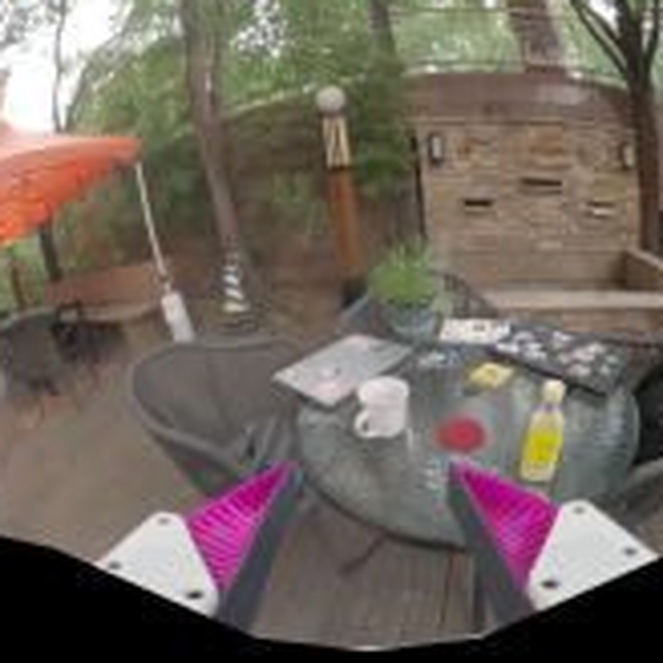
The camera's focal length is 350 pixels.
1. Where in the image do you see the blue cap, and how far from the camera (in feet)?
I don't see any blue cap in this image.
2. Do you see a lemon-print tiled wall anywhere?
no
3. Give the pixel coordinates of a lamp post.
(337,171)
4. Point to the yellow bottle, then give the depth in feet.
(539,438), 1.5 feet
